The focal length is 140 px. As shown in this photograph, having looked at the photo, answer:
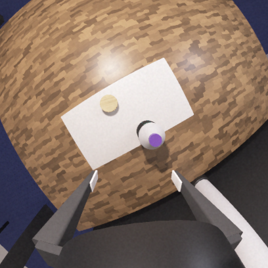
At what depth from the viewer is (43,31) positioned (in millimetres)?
369

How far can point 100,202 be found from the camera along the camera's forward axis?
0.506 m

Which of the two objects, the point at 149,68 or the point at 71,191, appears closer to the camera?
the point at 149,68

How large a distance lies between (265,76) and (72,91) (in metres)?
0.885

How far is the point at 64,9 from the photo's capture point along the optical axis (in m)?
0.357

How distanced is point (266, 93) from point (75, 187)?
982 mm

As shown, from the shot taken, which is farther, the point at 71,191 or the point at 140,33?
the point at 71,191

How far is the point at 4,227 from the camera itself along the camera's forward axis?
126.8 centimetres

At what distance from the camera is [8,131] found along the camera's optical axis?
43.3cm

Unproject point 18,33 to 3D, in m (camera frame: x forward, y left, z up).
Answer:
(0.354, 0.501, 0.456)

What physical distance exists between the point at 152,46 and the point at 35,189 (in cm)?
180.3

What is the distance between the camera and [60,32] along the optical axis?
1.241ft

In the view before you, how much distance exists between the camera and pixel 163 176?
19.59 inches

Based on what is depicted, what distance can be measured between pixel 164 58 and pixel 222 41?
293mm

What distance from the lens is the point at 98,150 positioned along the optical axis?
467 millimetres

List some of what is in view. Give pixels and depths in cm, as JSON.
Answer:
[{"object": "cylinder", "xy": [108, 103], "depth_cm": 41.6}, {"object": "bottle", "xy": [149, 131], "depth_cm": 33.9}]

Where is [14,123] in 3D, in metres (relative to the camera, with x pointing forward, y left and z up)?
(0.430, 0.488, 0.044)
